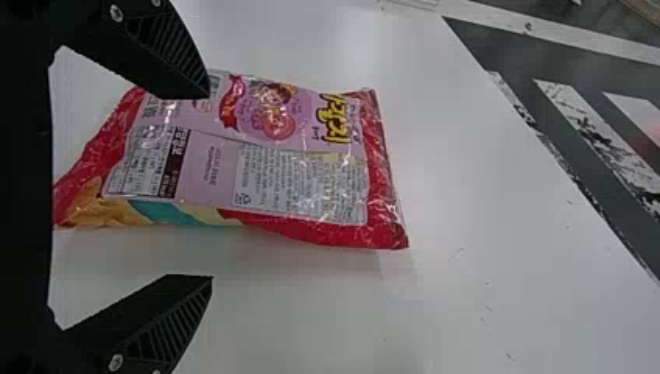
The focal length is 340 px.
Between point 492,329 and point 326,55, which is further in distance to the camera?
point 326,55

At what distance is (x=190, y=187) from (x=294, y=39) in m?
0.32

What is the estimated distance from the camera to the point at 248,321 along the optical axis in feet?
0.72

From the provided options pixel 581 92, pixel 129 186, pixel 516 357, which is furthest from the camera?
pixel 581 92

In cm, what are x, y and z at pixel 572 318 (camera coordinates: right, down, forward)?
(20.3, 11.4, 28.7)

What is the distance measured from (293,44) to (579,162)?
6.951ft

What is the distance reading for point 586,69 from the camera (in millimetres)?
3043

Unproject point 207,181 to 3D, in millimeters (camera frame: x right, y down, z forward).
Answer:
(-85, -3, 226)

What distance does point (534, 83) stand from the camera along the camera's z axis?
2528 mm

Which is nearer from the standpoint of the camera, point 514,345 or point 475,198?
point 514,345

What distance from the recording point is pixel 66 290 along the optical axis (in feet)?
0.67

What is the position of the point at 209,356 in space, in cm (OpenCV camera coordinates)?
(-7.5, 10.2, 20.0)

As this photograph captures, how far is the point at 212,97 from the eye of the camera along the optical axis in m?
0.27

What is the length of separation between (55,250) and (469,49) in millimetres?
2920

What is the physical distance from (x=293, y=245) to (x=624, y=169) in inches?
100.21

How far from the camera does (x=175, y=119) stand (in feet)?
0.80

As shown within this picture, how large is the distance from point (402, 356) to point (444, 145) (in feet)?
0.82

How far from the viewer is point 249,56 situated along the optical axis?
16.16 inches

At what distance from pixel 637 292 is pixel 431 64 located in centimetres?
38.2

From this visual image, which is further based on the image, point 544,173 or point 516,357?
point 544,173

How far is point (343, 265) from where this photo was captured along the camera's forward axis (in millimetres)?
263

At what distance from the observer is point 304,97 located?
0.976 feet

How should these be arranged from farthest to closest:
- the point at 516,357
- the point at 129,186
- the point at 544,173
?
the point at 544,173
the point at 516,357
the point at 129,186
